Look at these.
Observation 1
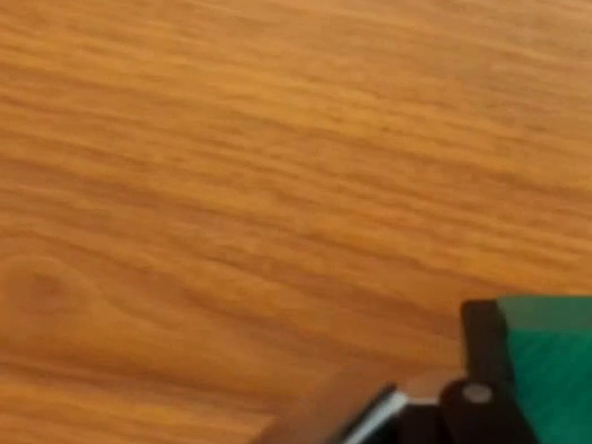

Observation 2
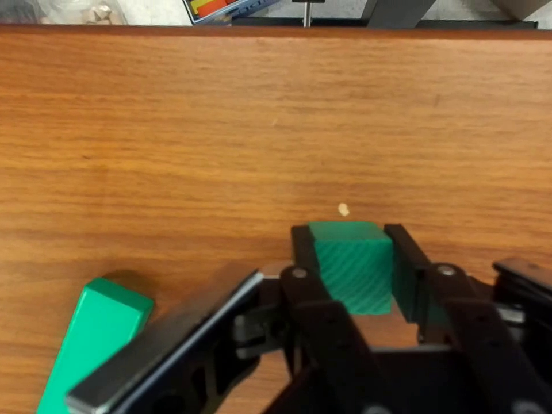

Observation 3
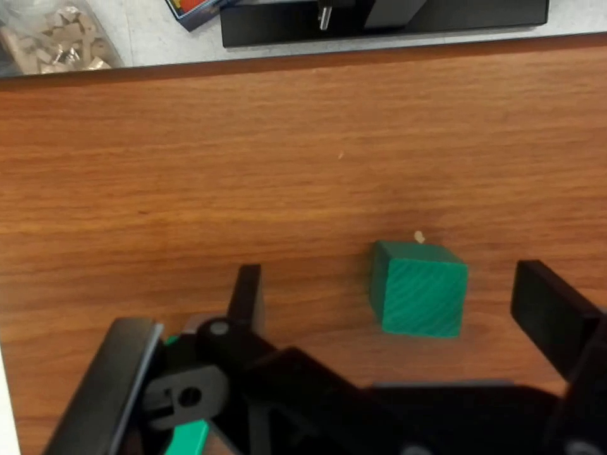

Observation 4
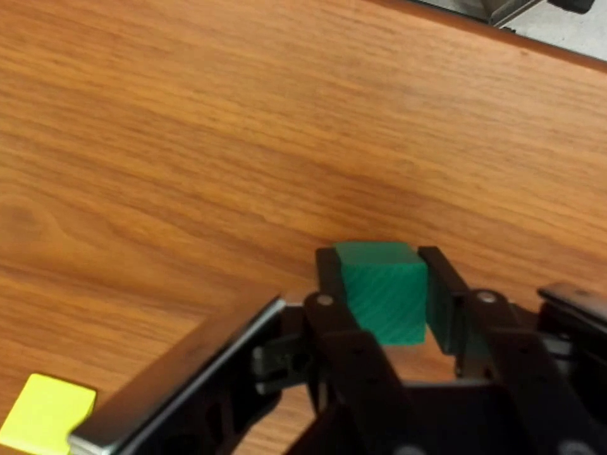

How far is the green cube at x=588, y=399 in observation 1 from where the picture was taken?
149 millimetres
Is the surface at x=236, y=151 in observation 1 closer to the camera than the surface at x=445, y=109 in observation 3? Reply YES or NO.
NO
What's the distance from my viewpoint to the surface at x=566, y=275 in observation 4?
190 millimetres
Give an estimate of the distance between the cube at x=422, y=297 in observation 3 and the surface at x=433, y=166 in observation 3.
58 millimetres
